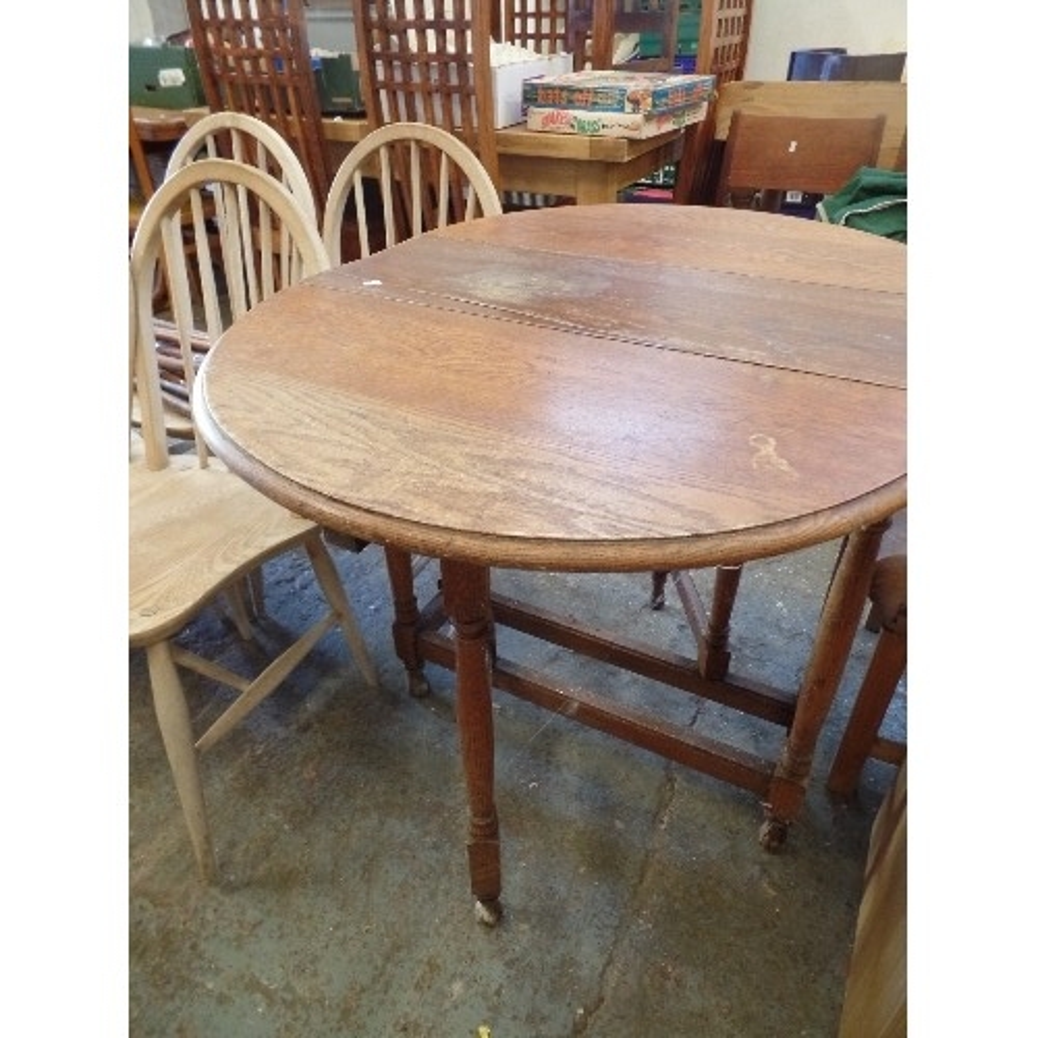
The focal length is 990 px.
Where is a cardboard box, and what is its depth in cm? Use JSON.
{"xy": [613, 121], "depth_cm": 222.1}
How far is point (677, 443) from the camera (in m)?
1.048
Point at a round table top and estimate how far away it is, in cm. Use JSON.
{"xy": [582, 387], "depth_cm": 113.6}
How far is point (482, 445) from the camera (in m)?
1.049
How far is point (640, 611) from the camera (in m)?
1.892
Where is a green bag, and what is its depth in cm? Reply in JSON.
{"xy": [870, 204], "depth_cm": 217.4}
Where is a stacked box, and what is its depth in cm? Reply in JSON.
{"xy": [619, 92], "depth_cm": 220.7}
